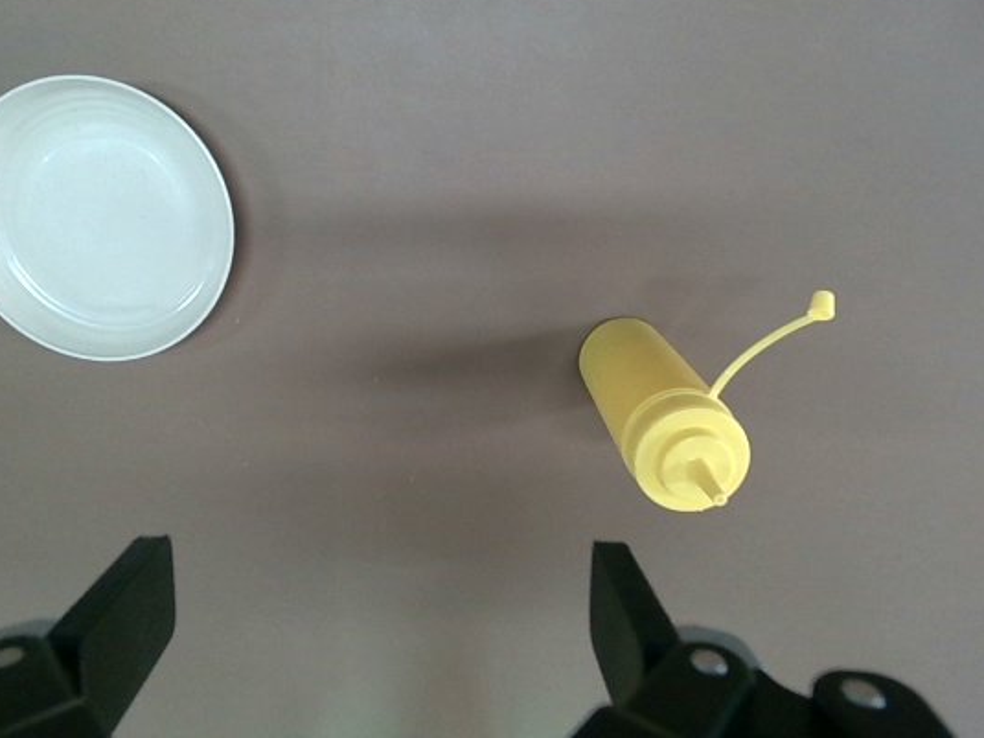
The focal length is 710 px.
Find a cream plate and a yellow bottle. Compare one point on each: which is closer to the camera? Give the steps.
Cream plate: at (92, 218), depth ~ 50.8 cm
Yellow bottle: at (681, 442), depth ~ 36.2 cm
Comparison: 36.2 < 50.8
Closer: yellow bottle
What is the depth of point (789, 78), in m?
0.48
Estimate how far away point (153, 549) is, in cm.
14.2
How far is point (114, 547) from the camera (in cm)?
58.5
